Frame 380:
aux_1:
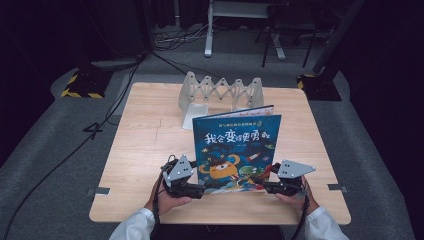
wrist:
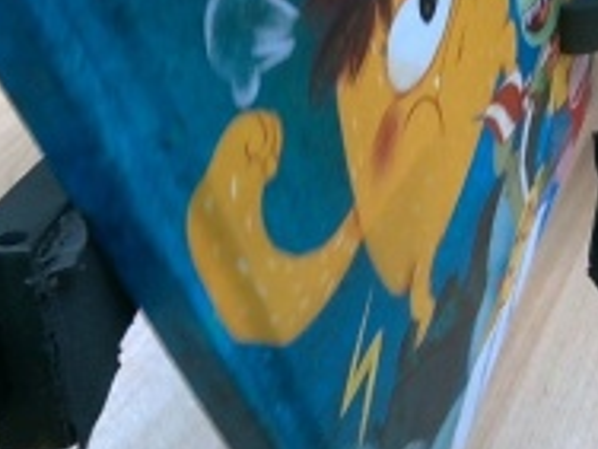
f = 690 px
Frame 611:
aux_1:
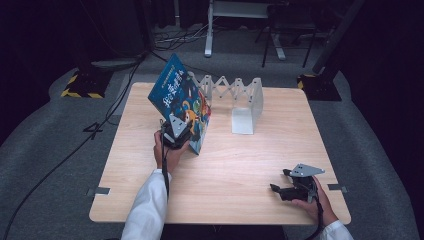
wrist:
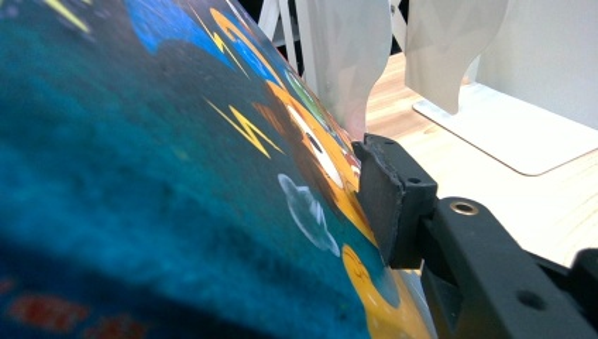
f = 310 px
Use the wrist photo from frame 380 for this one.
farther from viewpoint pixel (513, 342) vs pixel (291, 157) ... Pixel (513, 342)
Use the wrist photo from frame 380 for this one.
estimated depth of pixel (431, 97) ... 11.5 centimeters
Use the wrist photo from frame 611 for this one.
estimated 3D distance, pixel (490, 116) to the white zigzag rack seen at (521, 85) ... 4.6 centimeters
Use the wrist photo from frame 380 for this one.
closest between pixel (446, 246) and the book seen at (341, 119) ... The book seen at (341, 119)
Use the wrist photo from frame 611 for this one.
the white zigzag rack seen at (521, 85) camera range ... 28.7 centimeters
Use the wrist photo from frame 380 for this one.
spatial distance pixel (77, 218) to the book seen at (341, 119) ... 3.5 centimeters
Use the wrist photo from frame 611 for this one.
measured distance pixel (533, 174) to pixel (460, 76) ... 9.4 centimeters
